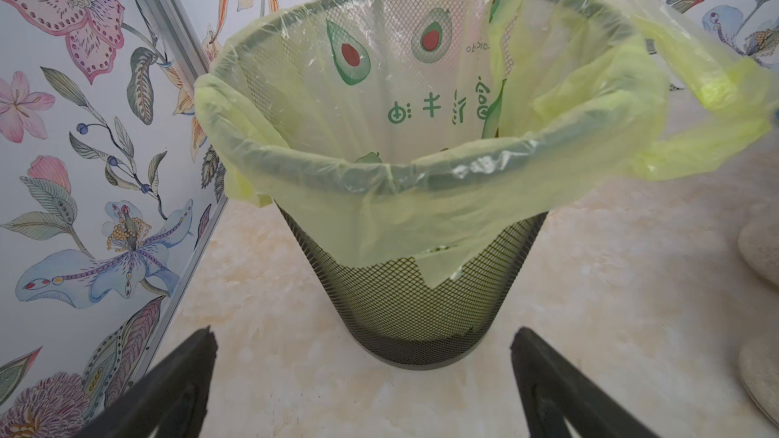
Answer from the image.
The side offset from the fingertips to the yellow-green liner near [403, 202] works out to 1.3 cm right.
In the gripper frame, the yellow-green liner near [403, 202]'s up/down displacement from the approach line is 3.5 cm up.
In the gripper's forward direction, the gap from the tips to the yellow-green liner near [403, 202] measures 2.5 cm.
